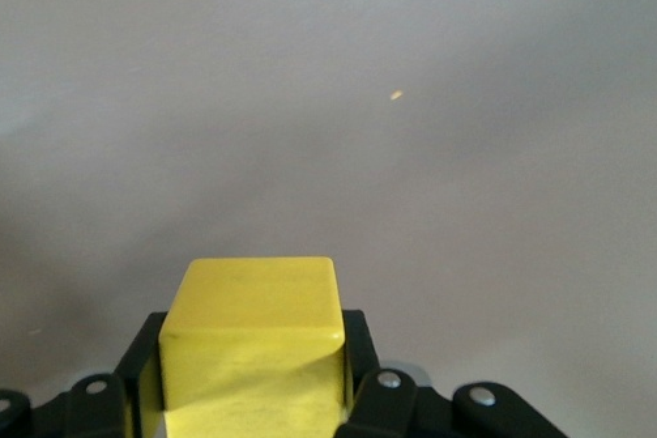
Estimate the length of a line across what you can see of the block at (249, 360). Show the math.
Actual size ≈ 4.9 cm
Edges: (160, 362), (344, 359)
Apparent size = sqrt((344 - 160)^2 + (362 - 359)^2) = 184 px
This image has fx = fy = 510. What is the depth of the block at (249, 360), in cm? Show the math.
Depth = focal length * actual size / apparent size = 510 * 4.9 / 184 = 13.6 cm
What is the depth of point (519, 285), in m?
0.365
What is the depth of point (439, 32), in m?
0.325
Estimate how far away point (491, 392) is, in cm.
10.5
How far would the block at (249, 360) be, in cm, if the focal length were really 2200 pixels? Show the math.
Depth = focal length * actual size / apparent size = 2200 * 4.9 / 184 = 58.6 cm
